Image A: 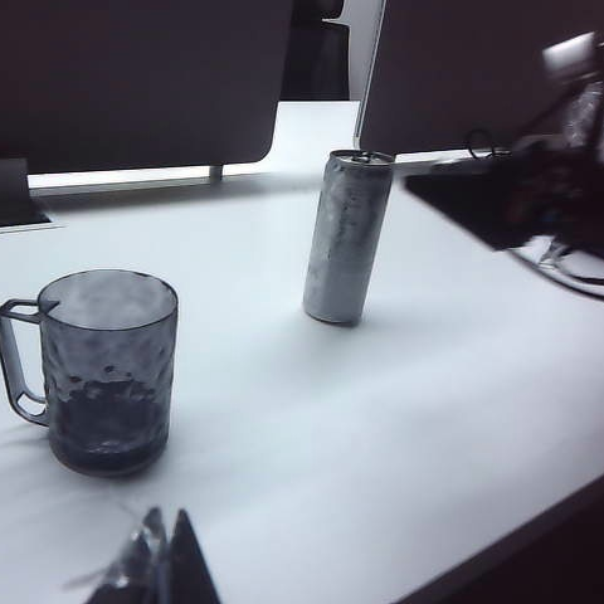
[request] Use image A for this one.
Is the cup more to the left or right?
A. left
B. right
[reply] A.
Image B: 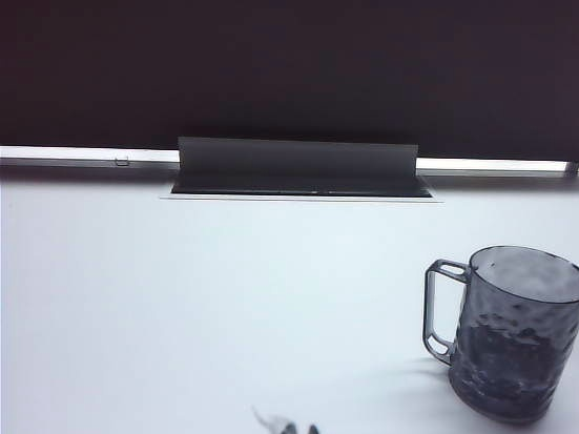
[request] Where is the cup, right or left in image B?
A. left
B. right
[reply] B.
